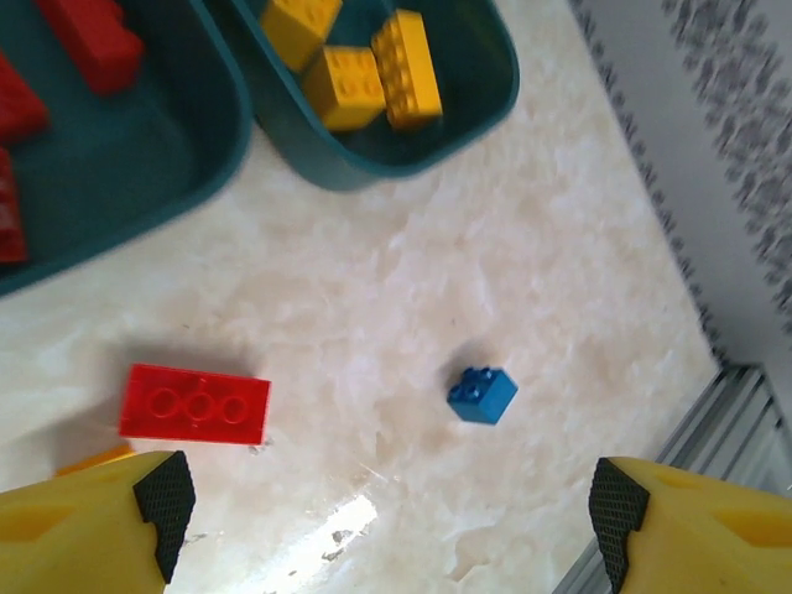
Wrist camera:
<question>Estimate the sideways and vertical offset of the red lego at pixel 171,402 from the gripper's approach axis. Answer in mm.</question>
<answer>left by 100 millimetres, then down by 66 millimetres</answer>
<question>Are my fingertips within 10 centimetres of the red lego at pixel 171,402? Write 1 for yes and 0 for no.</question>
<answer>0</answer>
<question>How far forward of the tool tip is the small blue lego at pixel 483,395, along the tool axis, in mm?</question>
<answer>176 millimetres</answer>
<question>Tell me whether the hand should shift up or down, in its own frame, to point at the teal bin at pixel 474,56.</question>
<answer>up</answer>
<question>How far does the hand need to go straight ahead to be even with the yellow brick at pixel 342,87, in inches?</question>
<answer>8.6 inches</answer>
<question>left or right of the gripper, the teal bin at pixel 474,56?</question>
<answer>right</answer>
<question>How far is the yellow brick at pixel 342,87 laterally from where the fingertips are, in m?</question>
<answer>left by 0.027 metres</answer>
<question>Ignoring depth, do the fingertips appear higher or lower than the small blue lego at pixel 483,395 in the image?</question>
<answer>lower</answer>
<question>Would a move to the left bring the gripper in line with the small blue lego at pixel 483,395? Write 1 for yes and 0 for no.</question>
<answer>0</answer>
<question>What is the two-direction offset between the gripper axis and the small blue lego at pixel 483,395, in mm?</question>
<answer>right by 57 millimetres, then down by 113 millimetres</answer>
